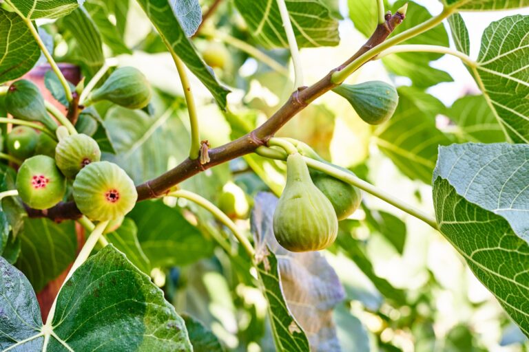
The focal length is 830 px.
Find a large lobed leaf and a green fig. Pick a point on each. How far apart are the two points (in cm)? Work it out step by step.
Large lobed leaf: at (506, 74), depth ~ 60.9 cm
Green fig: at (303, 212), depth ~ 51.1 cm
Difference in the image plane ~ 18.1 cm
Depth difference = 60.9 - 51.1 = 9.8 cm
Distance = sqrt(difference in the image plane**2 + depth difference**2) = sqrt(18.1**2 + 9.8**2) = 20.6 cm
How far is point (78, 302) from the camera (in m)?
0.507
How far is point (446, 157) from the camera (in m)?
0.550
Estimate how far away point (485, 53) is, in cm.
60.5
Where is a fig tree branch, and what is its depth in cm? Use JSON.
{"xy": [244, 141], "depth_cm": 55.3}
